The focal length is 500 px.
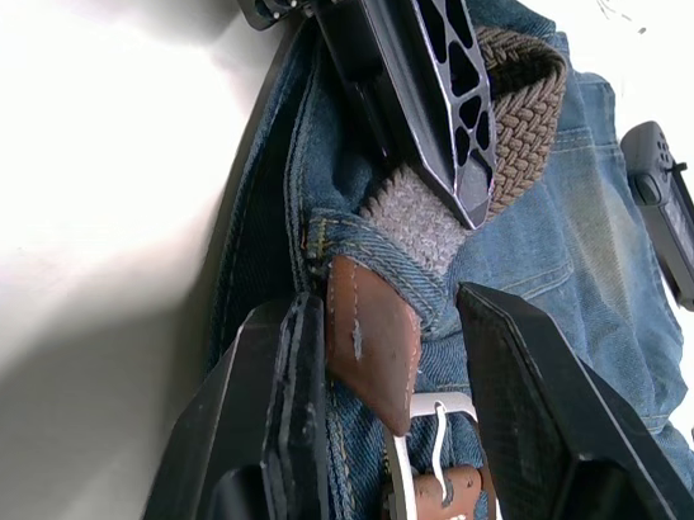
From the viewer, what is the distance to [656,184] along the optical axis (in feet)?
1.480

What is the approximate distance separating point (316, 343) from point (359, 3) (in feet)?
0.253

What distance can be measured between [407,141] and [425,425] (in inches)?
2.66

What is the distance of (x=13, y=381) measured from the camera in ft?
0.275

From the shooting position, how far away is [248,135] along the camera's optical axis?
0.446 feet

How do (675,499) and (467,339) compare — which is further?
(467,339)

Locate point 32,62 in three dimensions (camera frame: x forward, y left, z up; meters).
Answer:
(0.100, 0.062, 0.039)

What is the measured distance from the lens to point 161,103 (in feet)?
0.392

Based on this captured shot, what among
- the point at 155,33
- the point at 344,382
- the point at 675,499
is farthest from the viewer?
the point at 155,33

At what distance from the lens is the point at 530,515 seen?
6.6 cm

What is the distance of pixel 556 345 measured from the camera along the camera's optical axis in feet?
0.234

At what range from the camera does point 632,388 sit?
0.895 ft

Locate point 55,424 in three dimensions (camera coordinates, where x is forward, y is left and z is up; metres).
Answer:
(0.086, 0.051, -0.029)

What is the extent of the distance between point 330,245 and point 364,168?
38 mm

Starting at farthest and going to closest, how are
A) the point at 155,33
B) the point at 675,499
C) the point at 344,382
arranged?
the point at 155,33 > the point at 344,382 > the point at 675,499

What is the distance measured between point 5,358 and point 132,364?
0.021 meters

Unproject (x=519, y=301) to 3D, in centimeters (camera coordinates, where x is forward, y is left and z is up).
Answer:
(8.7, -3.0, -0.7)

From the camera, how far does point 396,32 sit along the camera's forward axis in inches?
4.55

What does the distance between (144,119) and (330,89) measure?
0.048 m

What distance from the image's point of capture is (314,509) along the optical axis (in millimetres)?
61

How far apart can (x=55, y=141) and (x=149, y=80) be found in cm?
2.9

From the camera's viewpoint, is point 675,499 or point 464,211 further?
point 464,211
